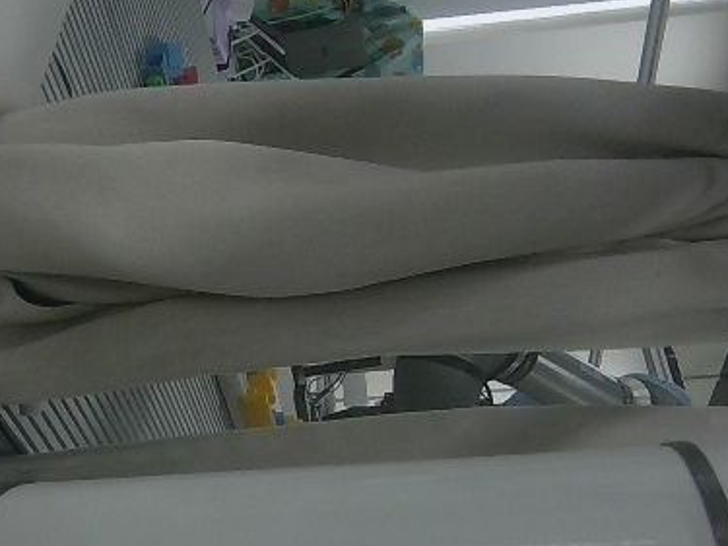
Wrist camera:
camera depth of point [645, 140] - 708 mm
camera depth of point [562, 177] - 671 mm
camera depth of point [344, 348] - 655 mm
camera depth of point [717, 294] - 662 mm
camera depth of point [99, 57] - 1133 mm
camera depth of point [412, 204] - 644 mm
